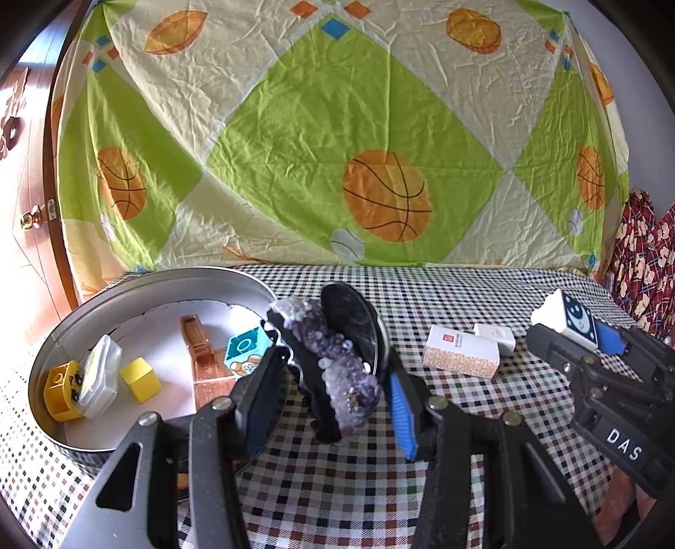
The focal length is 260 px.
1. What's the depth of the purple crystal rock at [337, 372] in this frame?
Approx. 9.5 cm
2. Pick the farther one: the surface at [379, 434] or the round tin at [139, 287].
The round tin at [139, 287]
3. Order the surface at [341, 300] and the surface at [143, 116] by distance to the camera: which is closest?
The surface at [341, 300]
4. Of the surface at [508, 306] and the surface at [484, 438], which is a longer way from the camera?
The surface at [508, 306]
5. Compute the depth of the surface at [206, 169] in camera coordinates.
Approx. 37.6 cm
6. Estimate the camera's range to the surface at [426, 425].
Approx. 7.0 cm
